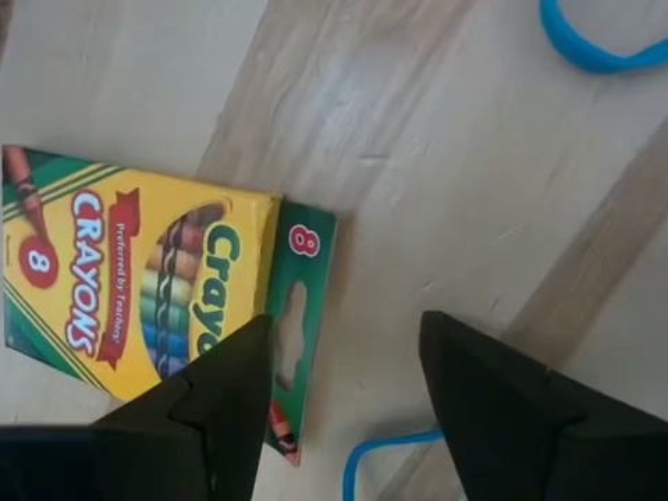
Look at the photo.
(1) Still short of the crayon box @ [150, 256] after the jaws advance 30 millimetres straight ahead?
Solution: no
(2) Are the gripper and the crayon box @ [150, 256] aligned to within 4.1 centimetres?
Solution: no
